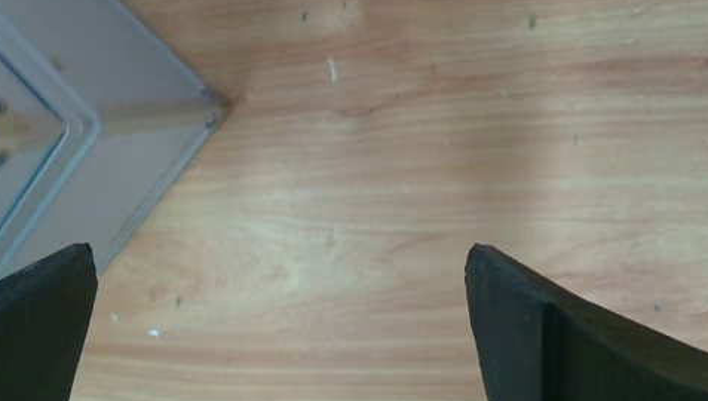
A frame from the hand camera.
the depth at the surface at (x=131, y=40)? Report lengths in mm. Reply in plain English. Close to 290 millimetres.
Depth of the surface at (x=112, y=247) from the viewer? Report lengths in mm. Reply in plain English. Somewhere near 327 millimetres.
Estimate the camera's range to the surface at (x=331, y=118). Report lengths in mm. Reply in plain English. 308 millimetres, roughly.
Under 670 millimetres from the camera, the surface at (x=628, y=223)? yes
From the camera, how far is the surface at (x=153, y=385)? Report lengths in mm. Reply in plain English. The surface at (x=153, y=385) sits about 359 millimetres away.
